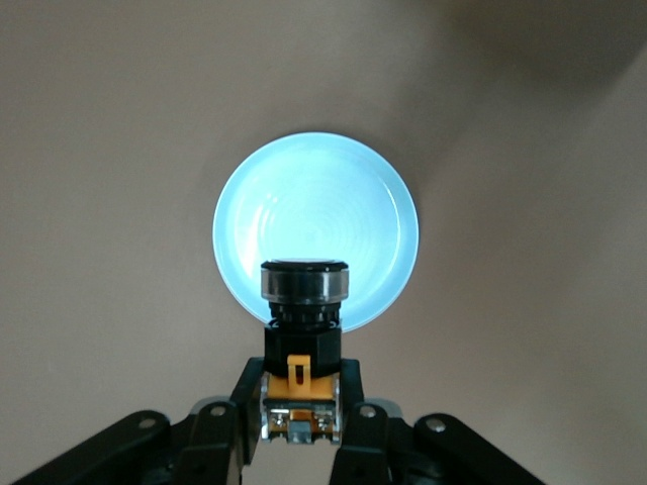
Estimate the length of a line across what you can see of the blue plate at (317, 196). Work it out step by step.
Actual size ≈ 18.5 cm
Edge pixels: (214, 218), (418, 241)
Apparent size = √((418 − 214)² + (241 − 218)²) = 205 px
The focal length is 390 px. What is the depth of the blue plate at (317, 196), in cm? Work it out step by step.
Distance from the camera = focal length × actual size / apparent size = 390 × 18.5 / 205 = 35.2 cm
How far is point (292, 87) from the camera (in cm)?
34.3
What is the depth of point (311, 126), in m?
0.350
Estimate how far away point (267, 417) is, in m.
0.141
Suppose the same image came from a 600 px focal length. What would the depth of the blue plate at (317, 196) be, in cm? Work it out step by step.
Distance from the camera = focal length × actual size / apparent size = 600 × 18.5 / 205 = 54.1 cm
